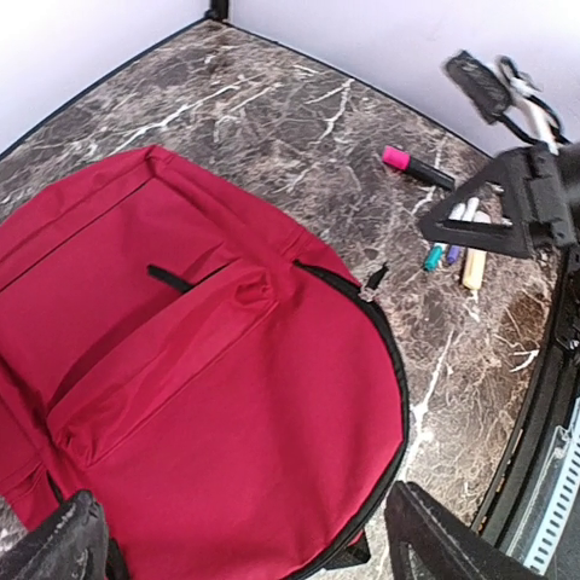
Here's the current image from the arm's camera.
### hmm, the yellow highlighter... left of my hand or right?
right

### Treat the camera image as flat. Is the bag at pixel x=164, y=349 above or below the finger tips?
above

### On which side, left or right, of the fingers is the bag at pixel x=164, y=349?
left

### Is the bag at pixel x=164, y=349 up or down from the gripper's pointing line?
down

